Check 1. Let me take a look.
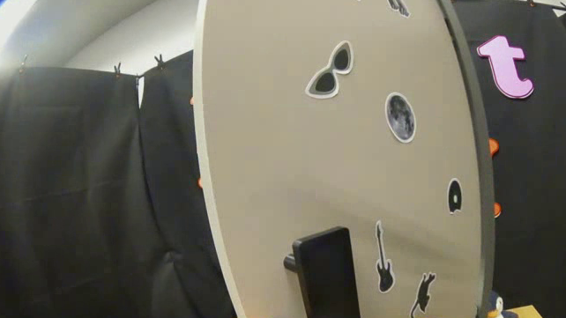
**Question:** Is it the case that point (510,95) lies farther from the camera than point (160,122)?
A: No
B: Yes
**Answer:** A: No

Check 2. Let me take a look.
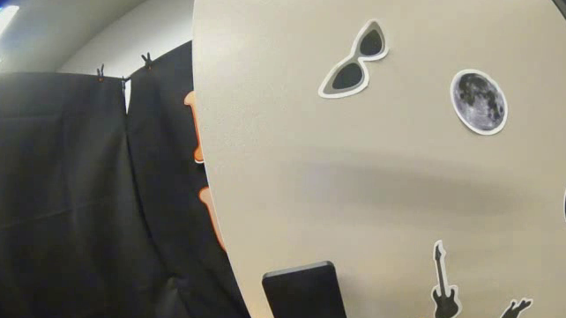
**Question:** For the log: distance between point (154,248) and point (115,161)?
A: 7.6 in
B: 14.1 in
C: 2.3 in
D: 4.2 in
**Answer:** B: 14.1 in

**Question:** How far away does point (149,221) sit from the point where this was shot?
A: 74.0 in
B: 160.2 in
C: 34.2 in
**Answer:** C: 34.2 in

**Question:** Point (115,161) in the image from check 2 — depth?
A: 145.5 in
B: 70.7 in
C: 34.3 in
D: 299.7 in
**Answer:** C: 34.3 in

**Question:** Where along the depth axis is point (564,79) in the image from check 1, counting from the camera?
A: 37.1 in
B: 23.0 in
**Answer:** B: 23.0 in

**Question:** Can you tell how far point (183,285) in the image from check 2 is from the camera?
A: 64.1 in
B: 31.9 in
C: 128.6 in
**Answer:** B: 31.9 in

